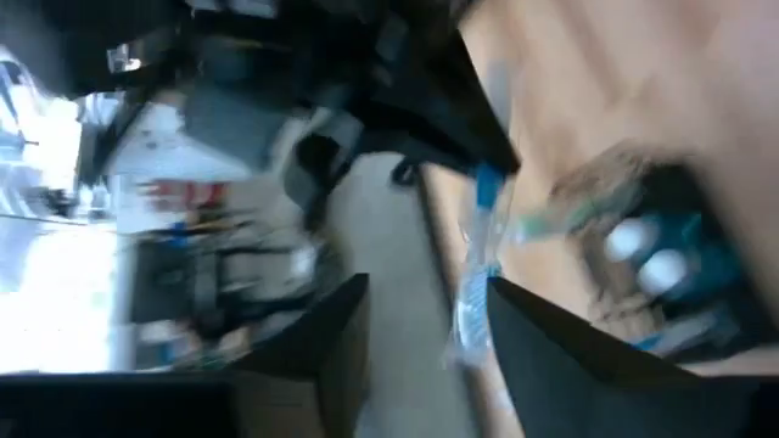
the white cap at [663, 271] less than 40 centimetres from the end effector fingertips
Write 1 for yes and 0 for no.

1

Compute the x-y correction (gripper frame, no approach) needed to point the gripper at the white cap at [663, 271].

right 17.0 centimetres, down 6.5 centimetres

